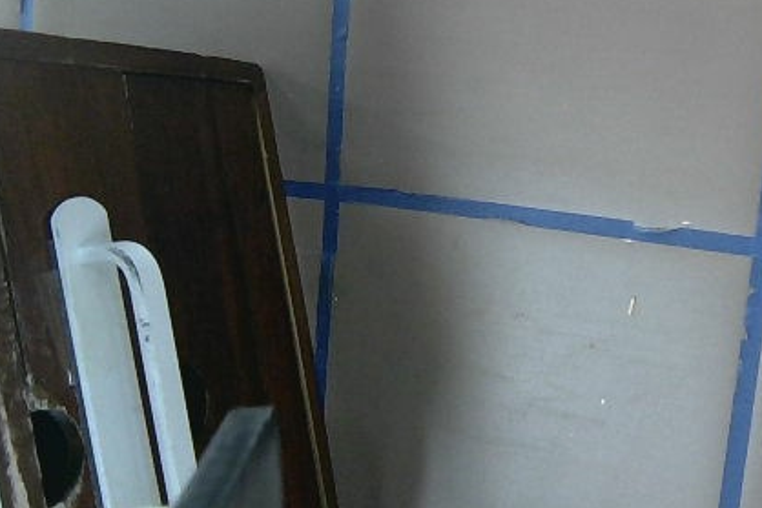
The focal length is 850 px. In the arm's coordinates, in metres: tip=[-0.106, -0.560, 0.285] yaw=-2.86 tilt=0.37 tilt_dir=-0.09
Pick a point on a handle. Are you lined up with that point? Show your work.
Handle: at (88, 255)
Where the gripper would land: (696, 253)
Error right in the image ~ -0.220 m
Error up in the image ~ 0.010 m
Image right, in the arm's axes = (cos(yaw), sin(yaw)) = (cos(-2.86), sin(-2.86)) = (-0.961, -0.278)
Image up, in the arm's axes = (-sin(yaw), cos(yaw)) = (0.278, -0.961)
Move = error right * image right + error up * image up = -0.220 * (-0.961, -0.278) + 0.010 * (0.278, -0.961) = (0.214, 0.052) m
Goal = tip + move = (-0.106, -0.560) + (0.214, 0.052) = (0.108, -0.508) m
Length of the move = sqrt(0.214**2 + 0.052**2) = 0.220 m
Lined up (within 0.02 m)? 0.220 >= 0.02, so no
